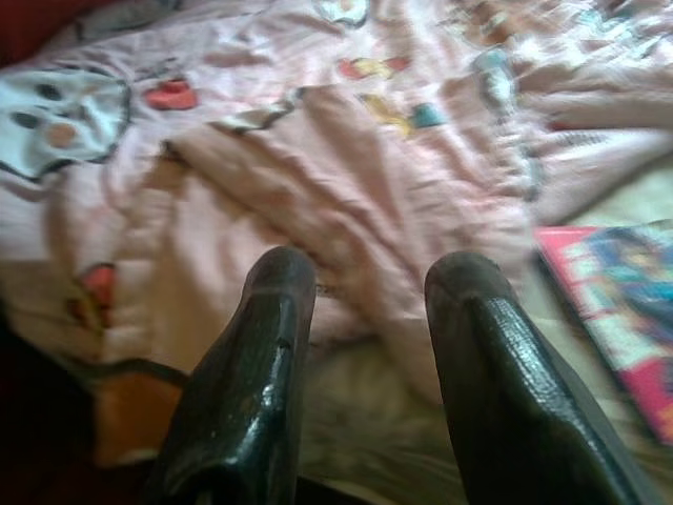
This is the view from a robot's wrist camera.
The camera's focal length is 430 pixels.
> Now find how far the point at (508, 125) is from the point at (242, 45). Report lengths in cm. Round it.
31 cm
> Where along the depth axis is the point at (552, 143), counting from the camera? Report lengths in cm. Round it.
39 cm
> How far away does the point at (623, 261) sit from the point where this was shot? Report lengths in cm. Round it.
31 cm
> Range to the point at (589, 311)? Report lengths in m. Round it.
0.27 m
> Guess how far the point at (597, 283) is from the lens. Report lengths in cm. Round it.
29 cm
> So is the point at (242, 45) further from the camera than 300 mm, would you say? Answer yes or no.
yes
